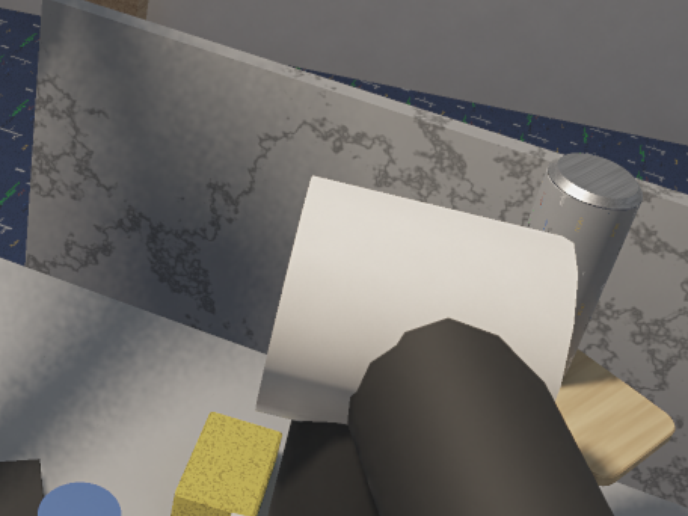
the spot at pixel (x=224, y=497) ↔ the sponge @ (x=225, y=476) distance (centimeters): 2.0
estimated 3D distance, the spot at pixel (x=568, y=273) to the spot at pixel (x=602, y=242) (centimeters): 15.0
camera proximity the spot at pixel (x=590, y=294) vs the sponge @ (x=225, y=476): spot at pixel (x=590, y=294)
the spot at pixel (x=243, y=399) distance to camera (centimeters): 90.1
